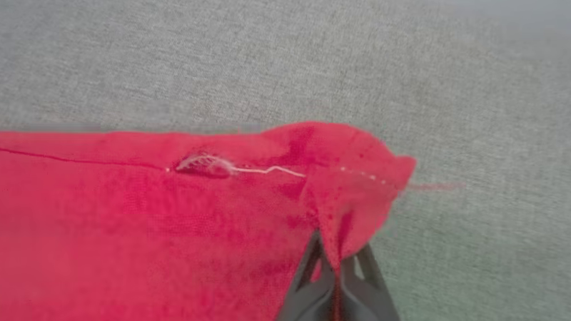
How far from the spot at pixel [100, 51] is the spot at pixel [1, 19] in cm? 7.3cm
Could you tell me how far apart the spot at pixel [242, 283] and the spot at pixel [188, 171] really are in cm? 5.8cm
Give me the direct distance from the spot at pixel [182, 188] to the spot at pixel [283, 115]. [cm] 6.1cm
